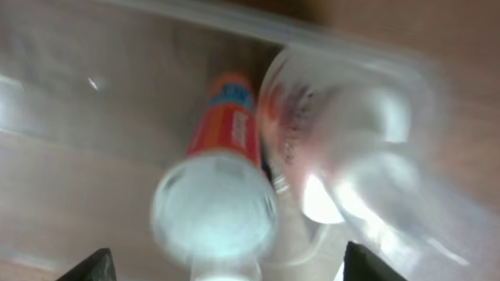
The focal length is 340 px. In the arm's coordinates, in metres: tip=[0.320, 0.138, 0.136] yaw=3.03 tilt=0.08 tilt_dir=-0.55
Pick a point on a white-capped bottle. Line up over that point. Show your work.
White-capped bottle: at (214, 213)
Where the gripper would land: (216, 256)
Gap right in the image: about 0.000 m
Gap up in the image: about 0.016 m
Image right, in the arm's axes = (cos(yaw), sin(yaw)) = (cos(3.03), sin(3.03)) = (-0.994, 0.111)
Image up, in the arm's axes = (-sin(yaw), cos(yaw)) = (-0.111, -0.994)
Move = gap right * image right + gap up * image up = 0.000 * (-0.994, 0.111) + 0.016 * (-0.111, -0.994) = (-0.002, -0.016) m
Target = tip + move = (0.320, 0.138) + (-0.002, -0.016) = (0.318, 0.122) m
Length of the move = sqrt((-0.002)^2 + (-0.016)^2) = 0.016 m
Lined up to begin with (within 0.02 m)? 0.016 < 0.02, so yes
